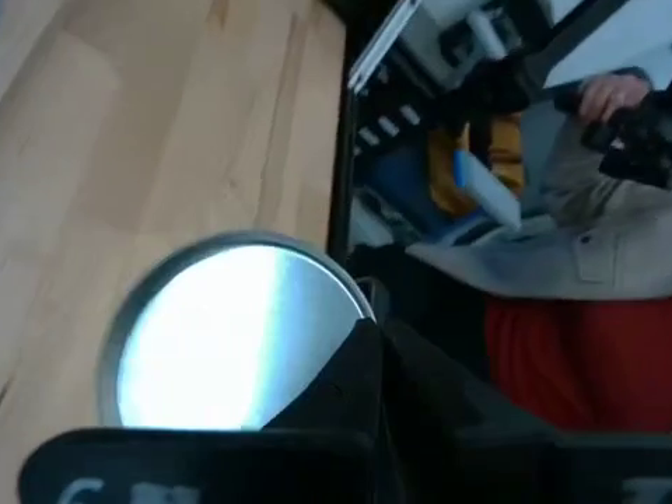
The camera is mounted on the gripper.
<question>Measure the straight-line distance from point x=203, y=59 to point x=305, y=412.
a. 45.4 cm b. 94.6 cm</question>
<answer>a.</answer>
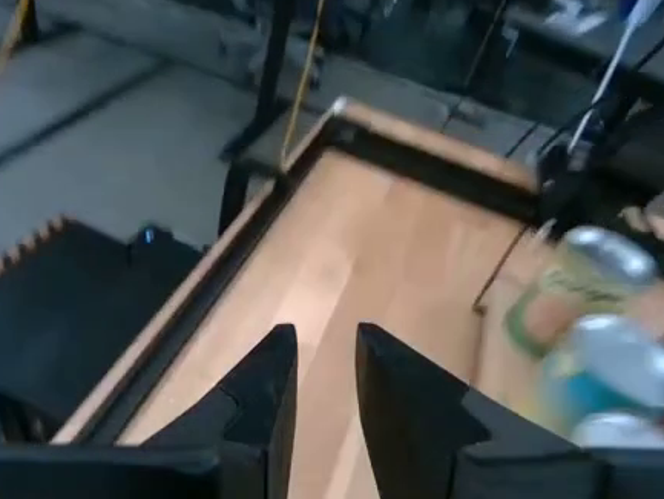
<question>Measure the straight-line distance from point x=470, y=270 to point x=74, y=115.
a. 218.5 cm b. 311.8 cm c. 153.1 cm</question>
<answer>a.</answer>
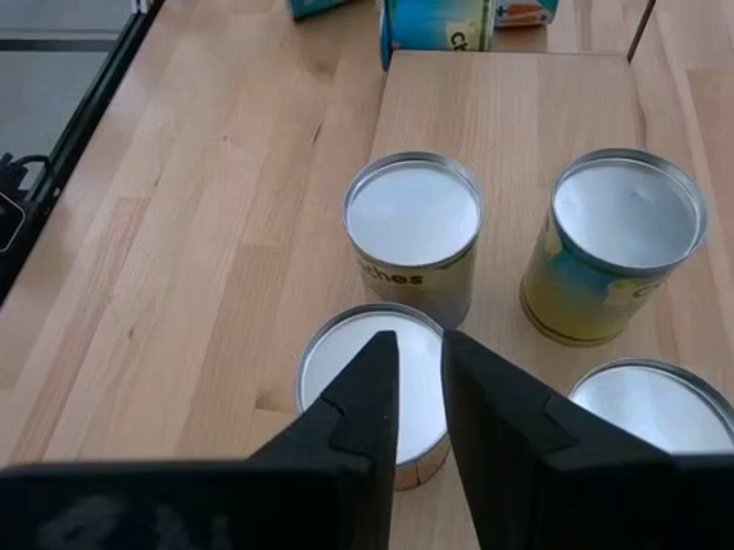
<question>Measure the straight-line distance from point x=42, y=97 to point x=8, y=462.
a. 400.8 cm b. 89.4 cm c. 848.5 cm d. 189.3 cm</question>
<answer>d.</answer>
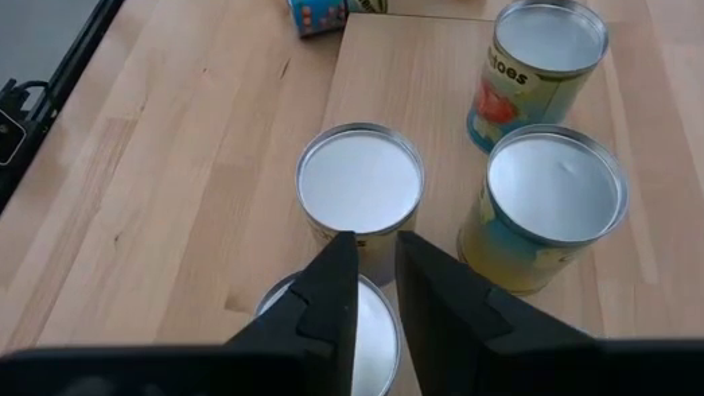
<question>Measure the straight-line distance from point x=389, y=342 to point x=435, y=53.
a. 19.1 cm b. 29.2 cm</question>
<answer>b.</answer>
